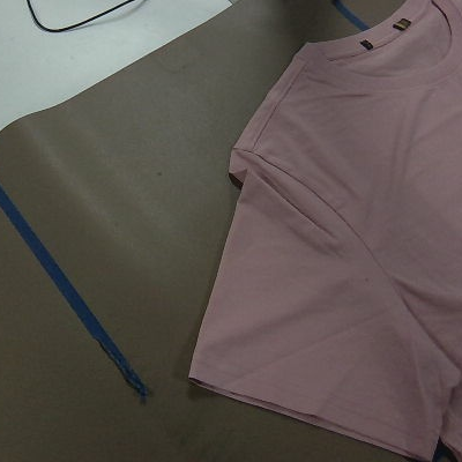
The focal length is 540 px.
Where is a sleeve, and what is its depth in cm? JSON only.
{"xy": [311, 337], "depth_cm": 40.1}
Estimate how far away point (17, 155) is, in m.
0.48
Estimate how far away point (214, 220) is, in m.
0.45
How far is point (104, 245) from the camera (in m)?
0.44
